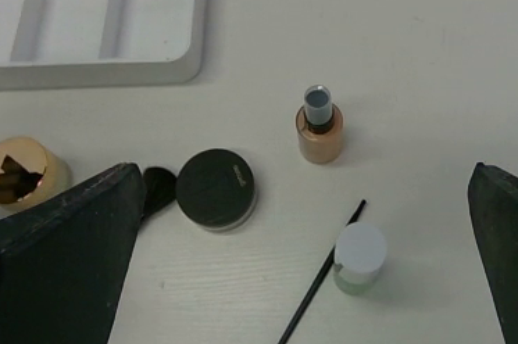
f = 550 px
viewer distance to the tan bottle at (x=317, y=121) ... 39 cm
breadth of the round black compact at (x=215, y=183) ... 6 cm
